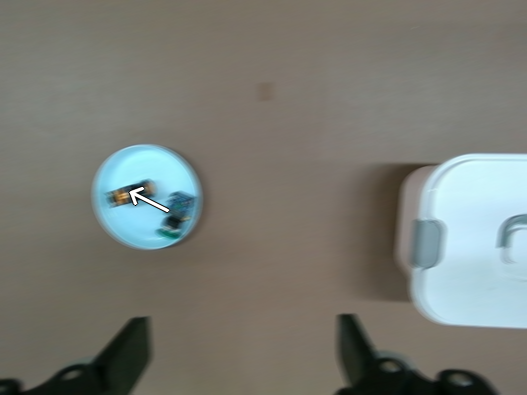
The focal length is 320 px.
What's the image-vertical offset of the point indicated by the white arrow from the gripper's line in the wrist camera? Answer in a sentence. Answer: The up/down offset of the point indicated by the white arrow from the tool axis, in the gripper frame, is 0.045 metres up.
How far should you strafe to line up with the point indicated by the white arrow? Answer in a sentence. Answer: The left/right gap between the gripper fingers and the point indicated by the white arrow measures 0.217 metres to the left.
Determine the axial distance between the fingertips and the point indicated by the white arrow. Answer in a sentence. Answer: Along where the gripper points, the separation between its tips and the point indicated by the white arrow is 0.375 metres.
